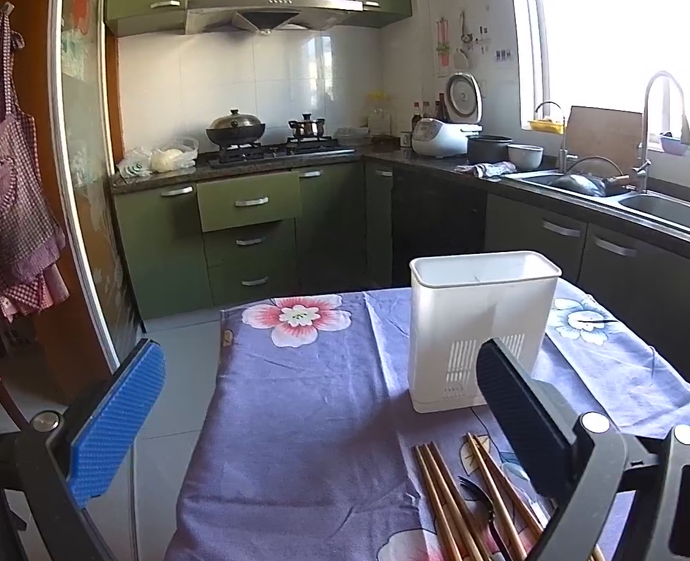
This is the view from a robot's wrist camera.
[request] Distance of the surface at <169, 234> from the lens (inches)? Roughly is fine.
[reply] Estimated at 64 in.
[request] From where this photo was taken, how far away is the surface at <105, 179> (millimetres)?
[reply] That's 1439 mm.
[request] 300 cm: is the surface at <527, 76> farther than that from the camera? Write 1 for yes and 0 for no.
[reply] 0
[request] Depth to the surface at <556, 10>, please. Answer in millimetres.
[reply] That's 1213 mm.
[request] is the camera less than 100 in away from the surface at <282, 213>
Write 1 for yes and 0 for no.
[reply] 1
